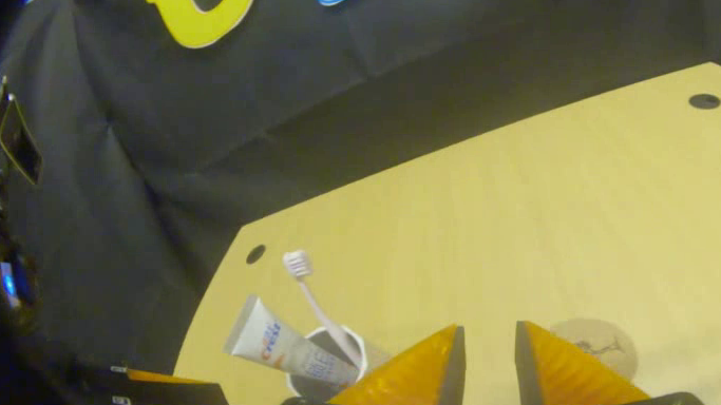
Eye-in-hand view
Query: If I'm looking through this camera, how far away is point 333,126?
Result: 71.5 centimeters
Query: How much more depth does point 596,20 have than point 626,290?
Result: 19.8 centimeters
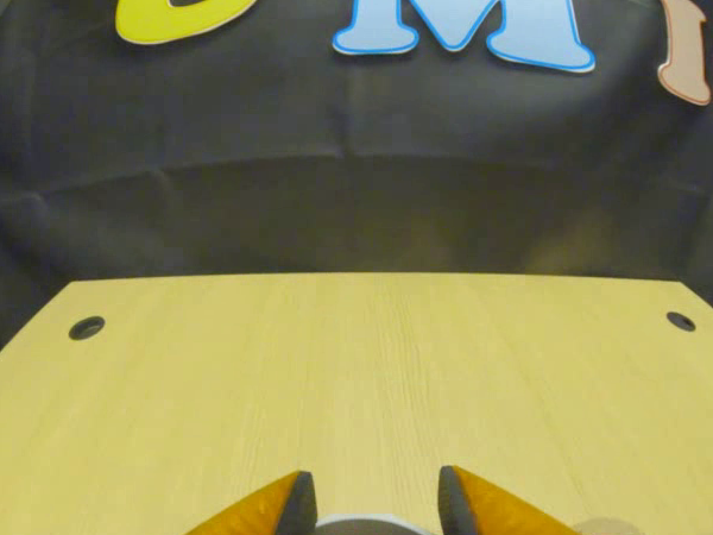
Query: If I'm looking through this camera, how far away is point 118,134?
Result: 58.2 centimeters
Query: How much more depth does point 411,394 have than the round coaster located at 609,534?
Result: 19.1 centimeters
